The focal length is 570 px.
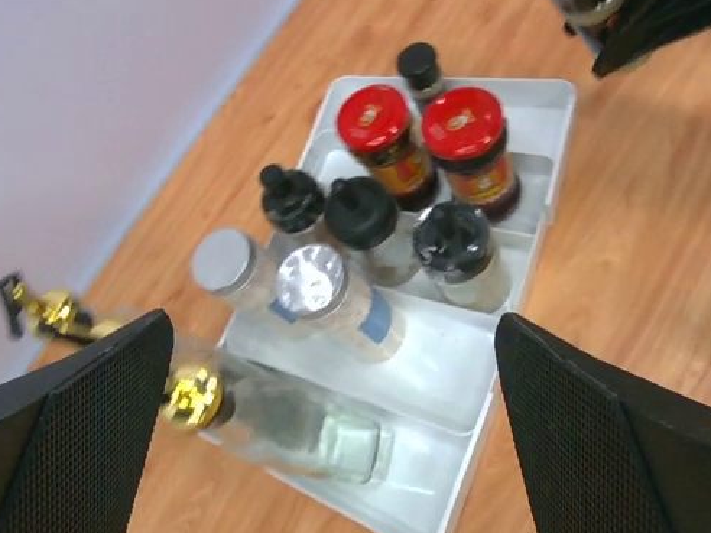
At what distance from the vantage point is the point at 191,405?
0.28 m

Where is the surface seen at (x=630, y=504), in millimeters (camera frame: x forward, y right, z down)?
(84, 40, 35)

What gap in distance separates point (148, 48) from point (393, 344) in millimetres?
474

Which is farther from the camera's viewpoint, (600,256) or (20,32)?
(20,32)

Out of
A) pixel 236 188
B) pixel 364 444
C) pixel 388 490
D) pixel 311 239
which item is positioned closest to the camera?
pixel 364 444

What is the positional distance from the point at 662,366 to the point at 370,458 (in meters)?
0.24

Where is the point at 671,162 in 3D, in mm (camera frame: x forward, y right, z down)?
(514, 287, -95)

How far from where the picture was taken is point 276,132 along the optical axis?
0.71 metres

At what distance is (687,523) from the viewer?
7.1cm

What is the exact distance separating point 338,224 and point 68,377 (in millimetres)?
387

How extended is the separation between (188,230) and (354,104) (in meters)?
0.31

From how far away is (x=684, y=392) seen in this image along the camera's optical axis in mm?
444

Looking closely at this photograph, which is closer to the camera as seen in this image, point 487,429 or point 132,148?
point 487,429

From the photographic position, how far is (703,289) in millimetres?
466

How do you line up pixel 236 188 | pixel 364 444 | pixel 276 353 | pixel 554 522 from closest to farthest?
1. pixel 554 522
2. pixel 364 444
3. pixel 276 353
4. pixel 236 188

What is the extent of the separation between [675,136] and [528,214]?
0.15 m

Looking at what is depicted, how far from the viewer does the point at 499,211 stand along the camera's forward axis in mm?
526

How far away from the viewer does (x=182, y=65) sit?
0.72 meters

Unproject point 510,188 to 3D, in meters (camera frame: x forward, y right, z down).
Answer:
(0.510, 0.139, -0.070)

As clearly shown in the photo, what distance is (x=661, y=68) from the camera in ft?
1.81

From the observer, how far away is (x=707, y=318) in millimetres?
457

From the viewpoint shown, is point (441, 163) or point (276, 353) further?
point (276, 353)

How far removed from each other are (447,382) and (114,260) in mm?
466
